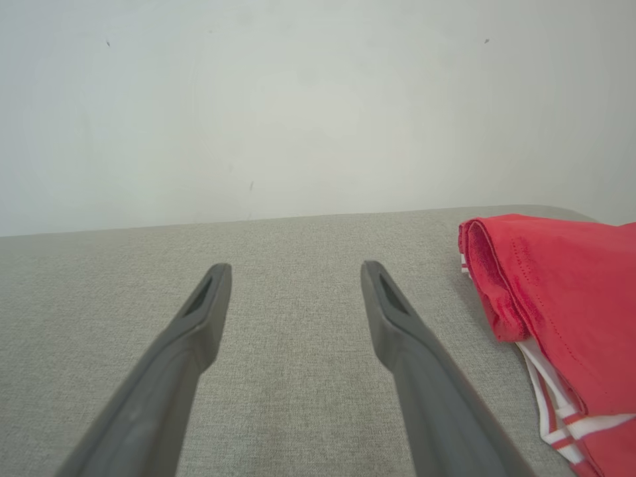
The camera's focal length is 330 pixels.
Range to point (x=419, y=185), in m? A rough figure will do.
about 0.60 m
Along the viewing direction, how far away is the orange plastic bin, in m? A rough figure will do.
orange plastic bin not found
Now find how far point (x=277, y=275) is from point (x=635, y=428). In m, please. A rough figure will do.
about 0.26 m
